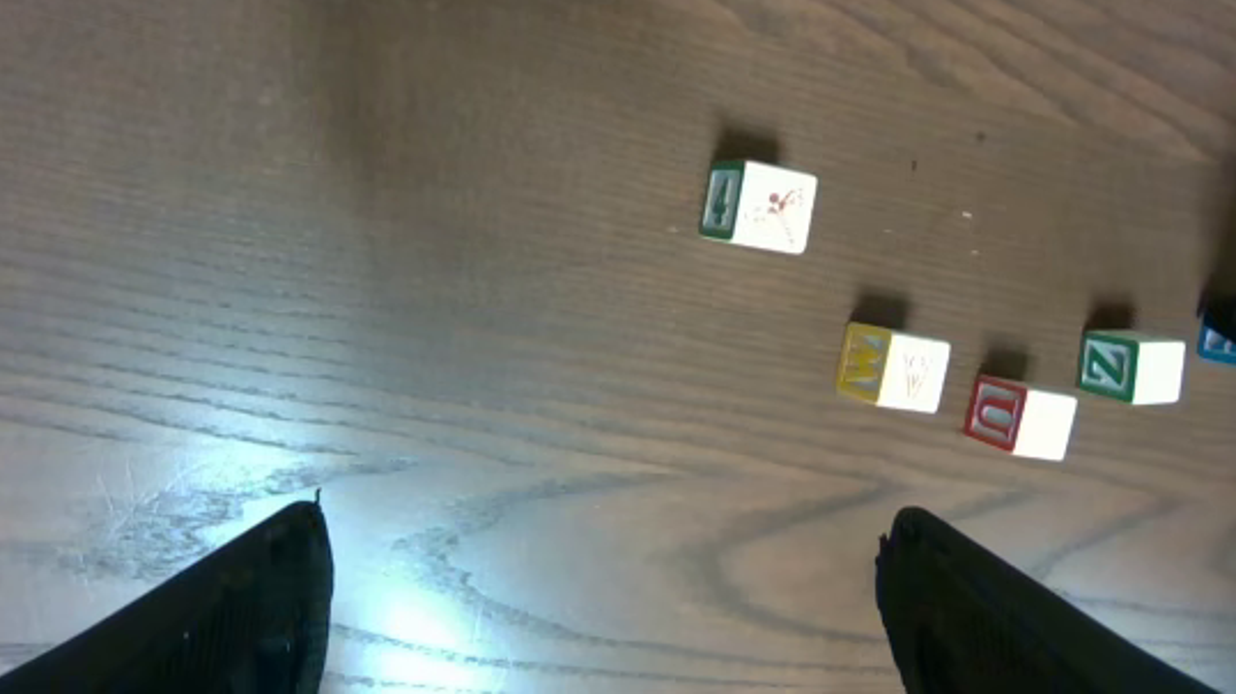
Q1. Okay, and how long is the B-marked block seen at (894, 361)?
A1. 1.6 inches, roughly.

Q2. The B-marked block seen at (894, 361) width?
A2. About 1.1 inches across.

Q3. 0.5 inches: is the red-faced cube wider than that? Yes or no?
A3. Yes

